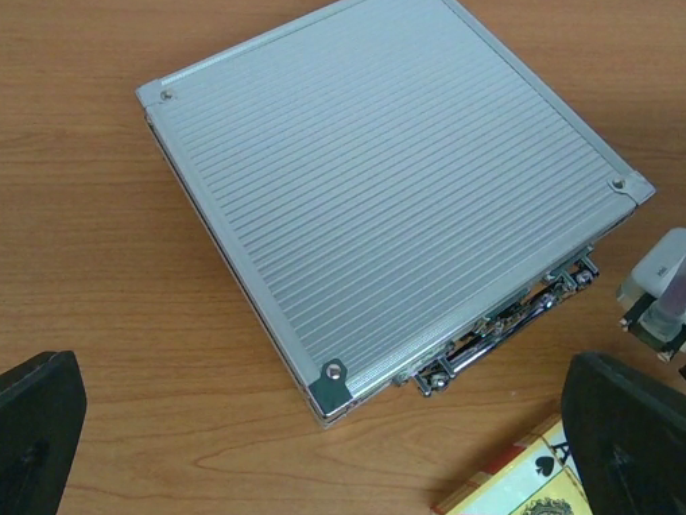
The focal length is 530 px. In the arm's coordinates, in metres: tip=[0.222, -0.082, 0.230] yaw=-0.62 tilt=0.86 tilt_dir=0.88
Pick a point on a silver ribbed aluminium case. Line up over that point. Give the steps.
Silver ribbed aluminium case: at (386, 178)
Spot straight below the gripper: (291, 415)
Gap right in the picture: about 0.043 m
Gap up in the picture: about 0.110 m
Picture right, in the arm's axes = (cos(yaw), sin(yaw)) = (cos(-0.62), sin(-0.62)) = (0.814, -0.581)
Picture up, in the arm's axes = (-sin(yaw), cos(yaw)) = (0.581, 0.814)
Move = gap right * picture right + gap up * picture up = 0.043 * (0.814, -0.581) + 0.110 * (0.581, 0.814) = (0.099, 0.065) m
Goal = tip + move = (0.222, -0.082) + (0.099, 0.065) = (0.321, -0.017) m
Distance to move = sqrt(0.099^2 + 0.065^2) = 0.118 m
Lined up to begin with (within 0.02 m)? 0.118 >= 0.02, so no
